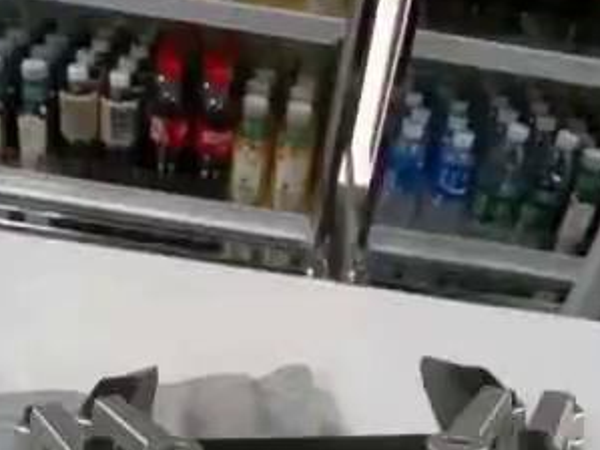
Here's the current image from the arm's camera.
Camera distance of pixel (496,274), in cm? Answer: Looks like 108.5 centimeters.
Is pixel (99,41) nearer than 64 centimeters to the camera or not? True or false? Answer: False.
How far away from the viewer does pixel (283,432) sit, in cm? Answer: Estimated at 22.7 centimeters.
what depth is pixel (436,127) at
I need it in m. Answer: Its depth is about 1.126 meters.
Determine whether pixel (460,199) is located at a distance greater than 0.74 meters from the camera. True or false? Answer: True.
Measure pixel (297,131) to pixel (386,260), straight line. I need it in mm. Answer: ~249 millimeters
